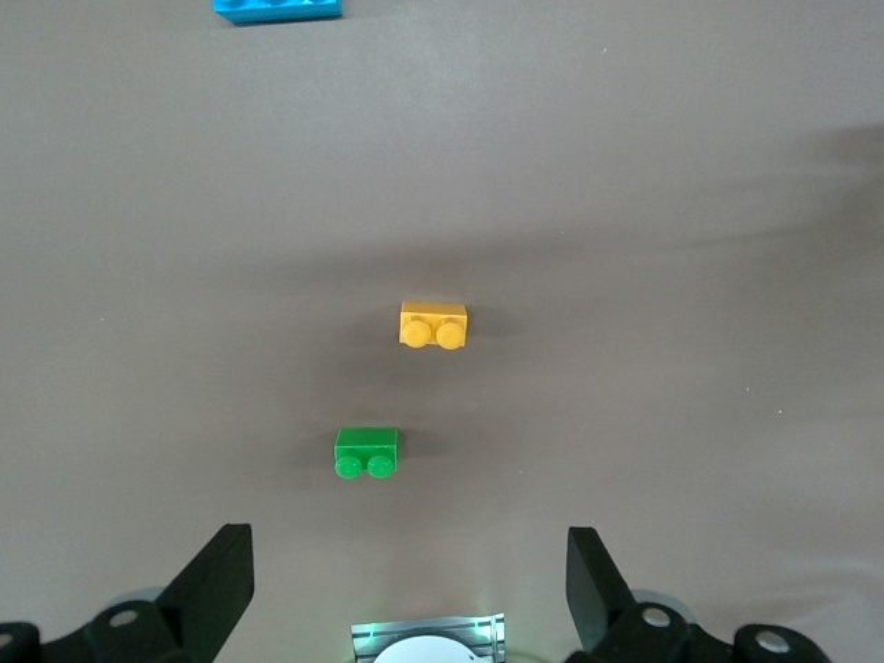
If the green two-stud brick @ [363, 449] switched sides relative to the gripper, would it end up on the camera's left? no
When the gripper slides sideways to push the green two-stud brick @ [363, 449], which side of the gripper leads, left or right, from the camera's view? left
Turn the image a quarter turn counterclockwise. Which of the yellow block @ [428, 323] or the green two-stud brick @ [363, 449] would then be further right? the green two-stud brick
